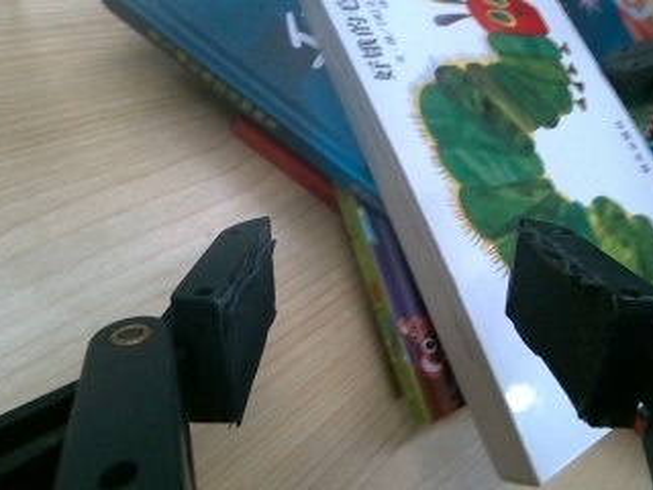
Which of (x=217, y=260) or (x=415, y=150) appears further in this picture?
(x=415, y=150)

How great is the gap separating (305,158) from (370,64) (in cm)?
3.8

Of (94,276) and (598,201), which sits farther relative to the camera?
(598,201)

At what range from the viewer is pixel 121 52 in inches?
6.22

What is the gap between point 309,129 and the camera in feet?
0.46

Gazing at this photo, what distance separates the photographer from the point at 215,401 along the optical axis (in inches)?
2.89

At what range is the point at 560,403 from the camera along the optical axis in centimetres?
12.5

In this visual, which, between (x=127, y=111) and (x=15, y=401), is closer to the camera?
(x=15, y=401)

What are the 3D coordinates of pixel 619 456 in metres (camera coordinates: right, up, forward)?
(0.123, -0.089, 0.178)

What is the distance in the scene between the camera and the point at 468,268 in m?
0.13

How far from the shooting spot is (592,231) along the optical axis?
15.4 cm

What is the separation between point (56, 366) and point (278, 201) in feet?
0.27

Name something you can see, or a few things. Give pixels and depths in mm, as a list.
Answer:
- white caterpillar book (549, 172): 157 mm

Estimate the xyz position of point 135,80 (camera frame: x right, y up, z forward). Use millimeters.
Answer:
(-66, 57, 156)

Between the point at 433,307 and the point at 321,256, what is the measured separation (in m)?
0.04

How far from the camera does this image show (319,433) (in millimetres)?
139

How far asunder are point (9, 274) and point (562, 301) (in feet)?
0.45

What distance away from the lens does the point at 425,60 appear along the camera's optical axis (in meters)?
0.15
